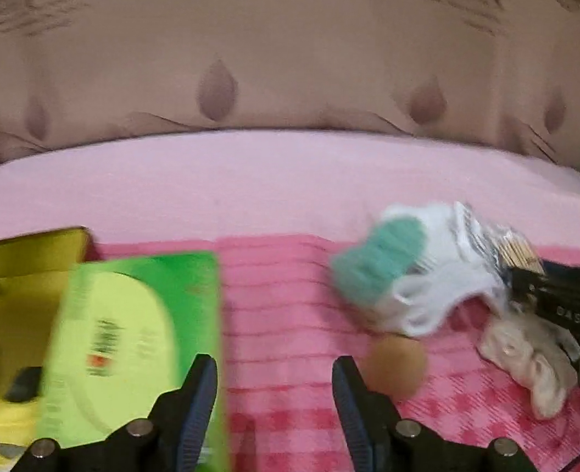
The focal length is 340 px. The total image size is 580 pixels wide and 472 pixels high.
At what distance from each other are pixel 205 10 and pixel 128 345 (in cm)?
37.3

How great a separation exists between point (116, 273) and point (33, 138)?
1.393 ft

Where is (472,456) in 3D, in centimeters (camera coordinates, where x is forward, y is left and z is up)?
(6.3, -4.8, -5.4)

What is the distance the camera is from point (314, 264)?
0.269 metres

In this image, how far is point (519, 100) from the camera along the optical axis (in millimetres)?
398

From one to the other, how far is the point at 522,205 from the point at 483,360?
0.249 m

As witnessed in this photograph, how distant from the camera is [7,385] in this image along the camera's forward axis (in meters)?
0.171

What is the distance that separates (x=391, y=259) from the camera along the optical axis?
187 millimetres

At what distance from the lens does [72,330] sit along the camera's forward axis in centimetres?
14.5

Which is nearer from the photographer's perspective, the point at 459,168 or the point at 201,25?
the point at 201,25

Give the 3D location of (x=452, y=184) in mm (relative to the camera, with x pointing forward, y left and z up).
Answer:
(372, -196, 66)

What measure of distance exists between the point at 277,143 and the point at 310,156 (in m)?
0.049

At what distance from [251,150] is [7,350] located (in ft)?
1.108

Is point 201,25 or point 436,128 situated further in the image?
point 436,128

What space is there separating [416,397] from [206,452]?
0.464ft

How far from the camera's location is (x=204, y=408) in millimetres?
90

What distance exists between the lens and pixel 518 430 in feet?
0.545

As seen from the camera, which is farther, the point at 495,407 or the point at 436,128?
the point at 436,128

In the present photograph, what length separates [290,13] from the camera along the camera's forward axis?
0.338m

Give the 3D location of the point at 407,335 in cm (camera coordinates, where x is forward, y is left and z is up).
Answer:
(17.3, -6.6, -5.4)

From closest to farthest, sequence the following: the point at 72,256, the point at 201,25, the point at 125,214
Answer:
the point at 72,256
the point at 125,214
the point at 201,25

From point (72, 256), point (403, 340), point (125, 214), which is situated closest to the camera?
point (403, 340)

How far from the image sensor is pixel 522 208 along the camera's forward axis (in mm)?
350
